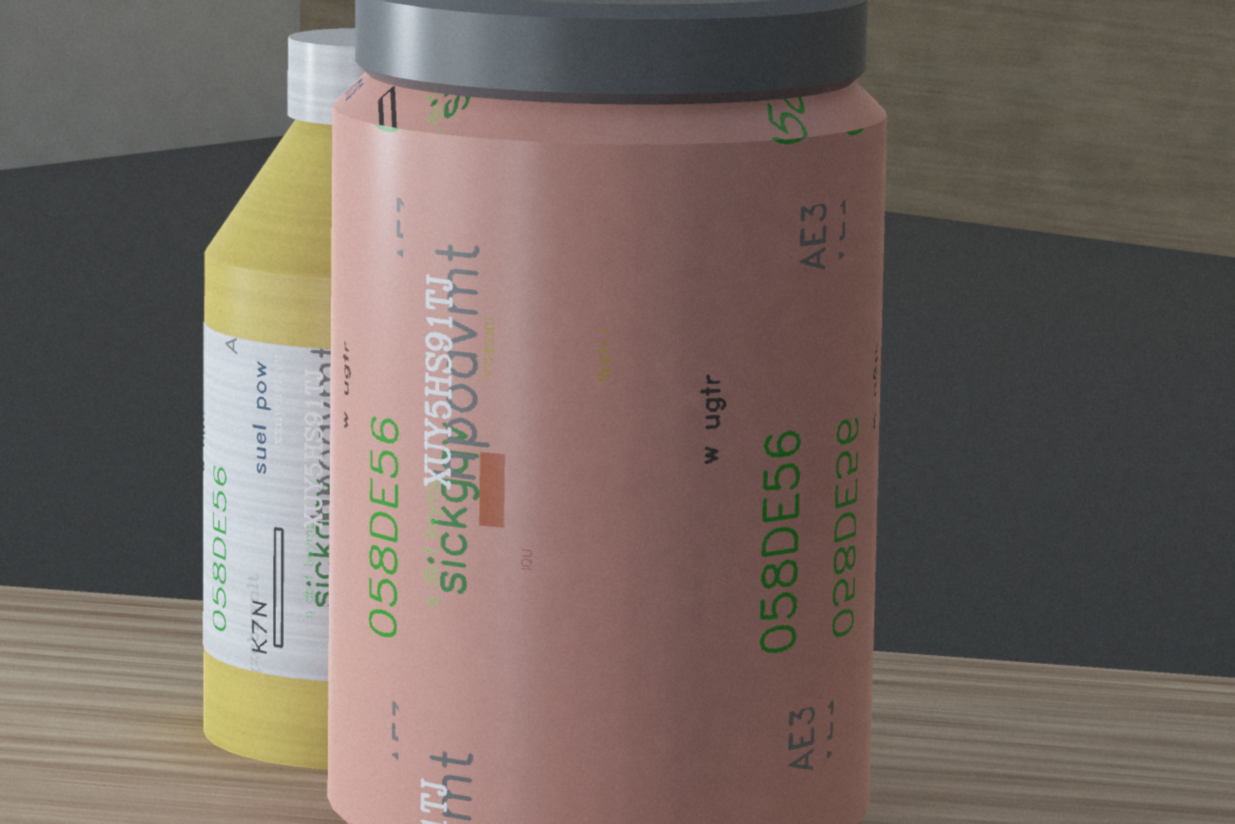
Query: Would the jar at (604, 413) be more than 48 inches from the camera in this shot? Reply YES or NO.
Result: NO
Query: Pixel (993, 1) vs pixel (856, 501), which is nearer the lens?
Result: Pixel (856, 501), by the look of it.
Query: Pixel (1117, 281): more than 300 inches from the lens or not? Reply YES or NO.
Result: NO
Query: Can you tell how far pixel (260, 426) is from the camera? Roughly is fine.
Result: That's 34 inches.
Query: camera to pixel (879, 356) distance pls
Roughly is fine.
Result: I'd estimate 32 inches.
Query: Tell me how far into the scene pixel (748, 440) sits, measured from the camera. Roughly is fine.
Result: 31 inches, roughly.
